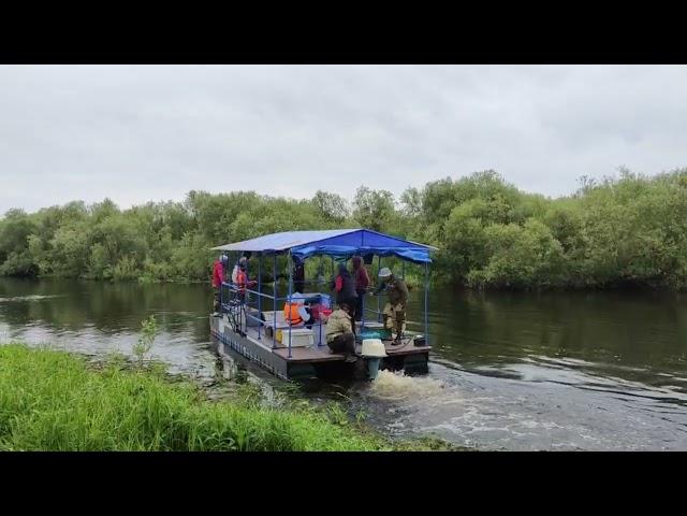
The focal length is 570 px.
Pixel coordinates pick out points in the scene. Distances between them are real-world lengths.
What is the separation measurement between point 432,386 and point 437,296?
26447 millimetres

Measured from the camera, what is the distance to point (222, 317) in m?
20.3

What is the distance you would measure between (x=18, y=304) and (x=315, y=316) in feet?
85.9

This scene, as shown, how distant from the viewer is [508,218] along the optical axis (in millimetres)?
50500

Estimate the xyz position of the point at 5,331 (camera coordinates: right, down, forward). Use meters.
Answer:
(-13.58, 2.96, 23.09)

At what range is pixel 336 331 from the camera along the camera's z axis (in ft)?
44.8

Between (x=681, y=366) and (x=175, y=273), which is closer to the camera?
(x=681, y=366)

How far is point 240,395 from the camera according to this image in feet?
41.7

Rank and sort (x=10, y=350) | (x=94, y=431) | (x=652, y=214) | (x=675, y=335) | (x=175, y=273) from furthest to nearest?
1. (x=175, y=273)
2. (x=652, y=214)
3. (x=675, y=335)
4. (x=10, y=350)
5. (x=94, y=431)

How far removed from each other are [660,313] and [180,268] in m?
45.4

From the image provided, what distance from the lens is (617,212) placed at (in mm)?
43281

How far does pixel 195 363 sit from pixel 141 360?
286 centimetres

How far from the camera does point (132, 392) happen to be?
31.5ft

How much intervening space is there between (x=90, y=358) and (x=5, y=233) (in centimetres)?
6544

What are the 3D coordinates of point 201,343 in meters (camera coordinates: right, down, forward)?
(-5.03, 3.02, 20.28)

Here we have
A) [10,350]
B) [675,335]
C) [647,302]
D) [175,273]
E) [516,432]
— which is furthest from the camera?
[175,273]

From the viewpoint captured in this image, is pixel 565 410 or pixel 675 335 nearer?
pixel 565 410

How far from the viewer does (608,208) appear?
144 ft

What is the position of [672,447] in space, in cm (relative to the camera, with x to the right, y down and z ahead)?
(542, 312, 946)

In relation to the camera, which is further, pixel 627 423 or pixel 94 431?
pixel 627 423

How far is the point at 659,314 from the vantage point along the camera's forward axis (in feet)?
91.4

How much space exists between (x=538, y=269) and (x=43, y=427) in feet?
133

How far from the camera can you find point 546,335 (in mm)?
21547
